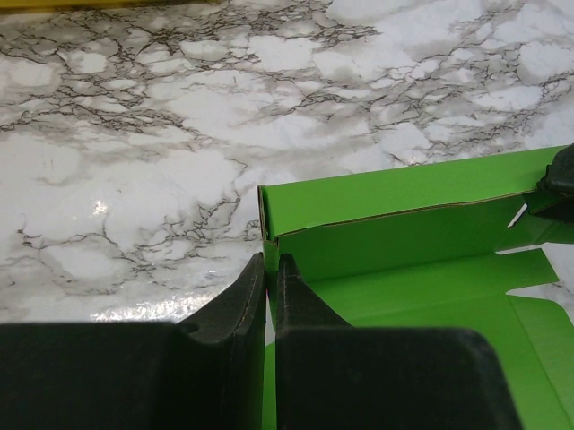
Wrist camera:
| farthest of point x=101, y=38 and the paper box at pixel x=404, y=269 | point x=101, y=38 |
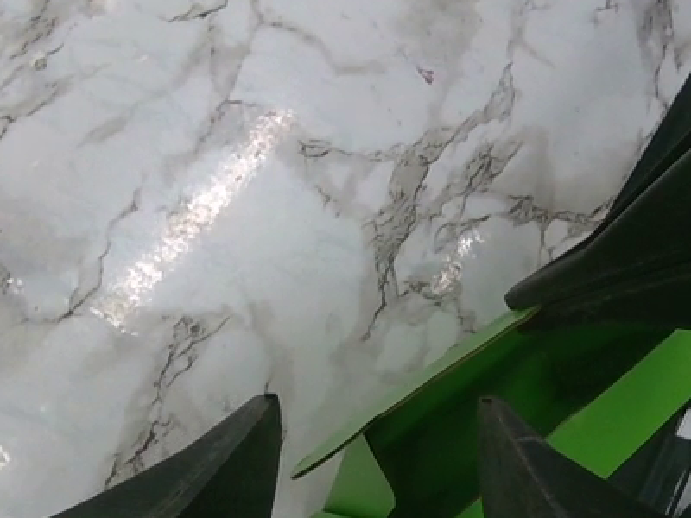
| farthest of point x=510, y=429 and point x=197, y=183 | point x=197, y=183 |
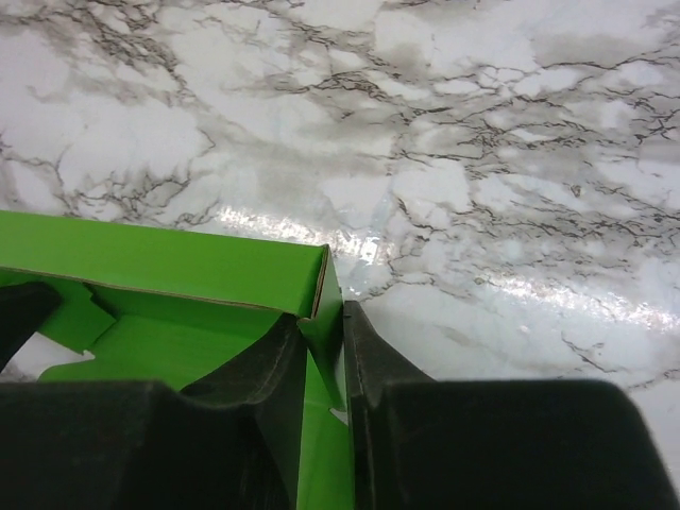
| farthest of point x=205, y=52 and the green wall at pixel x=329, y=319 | point x=205, y=52 |
